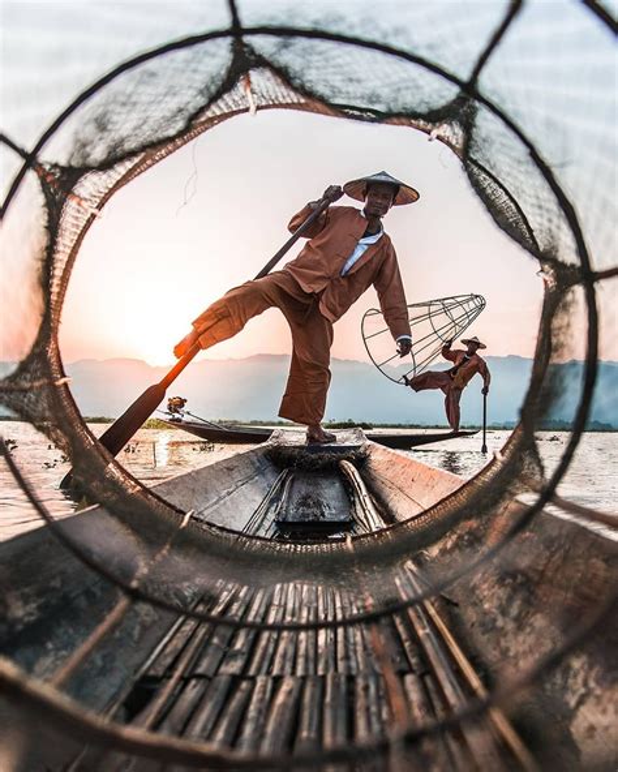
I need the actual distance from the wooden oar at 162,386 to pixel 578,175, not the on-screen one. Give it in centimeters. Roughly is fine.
~257 centimeters.

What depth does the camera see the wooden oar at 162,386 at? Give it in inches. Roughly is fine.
~180 inches.

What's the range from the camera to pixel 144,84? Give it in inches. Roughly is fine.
~133 inches.

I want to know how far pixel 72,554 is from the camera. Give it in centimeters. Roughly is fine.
~318 centimeters.

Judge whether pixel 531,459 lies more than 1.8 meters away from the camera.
Yes.

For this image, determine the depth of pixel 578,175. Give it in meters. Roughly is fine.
~3.08 meters.

